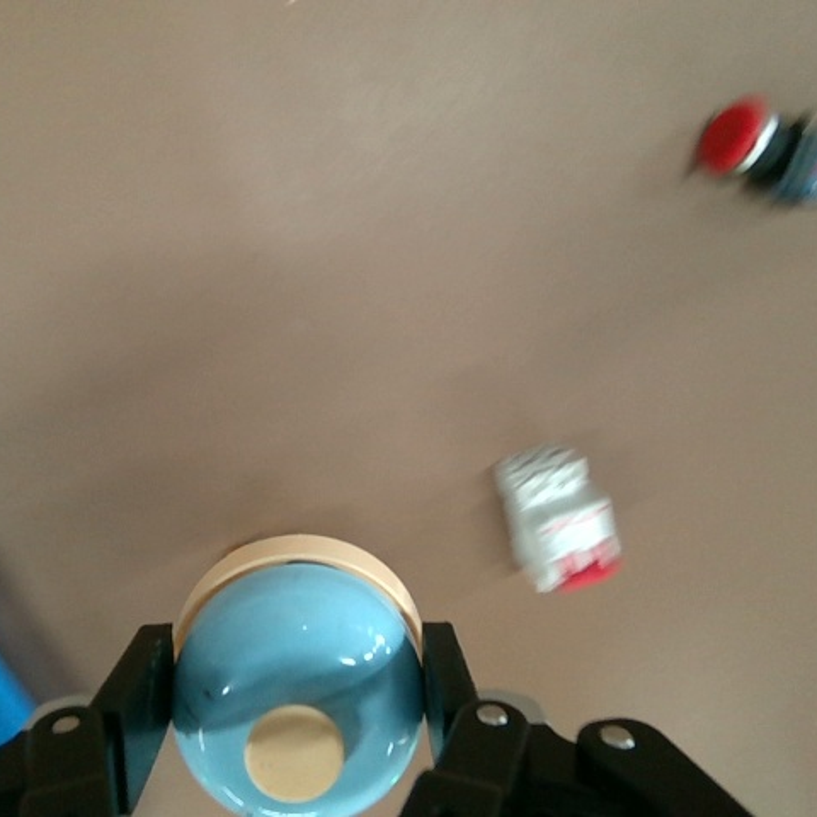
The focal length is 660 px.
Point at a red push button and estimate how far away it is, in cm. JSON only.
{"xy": [771, 147], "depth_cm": 35.7}
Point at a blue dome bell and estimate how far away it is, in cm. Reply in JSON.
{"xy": [295, 688], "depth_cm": 13.4}
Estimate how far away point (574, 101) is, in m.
0.368
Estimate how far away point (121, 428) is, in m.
0.392
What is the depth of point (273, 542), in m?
0.168
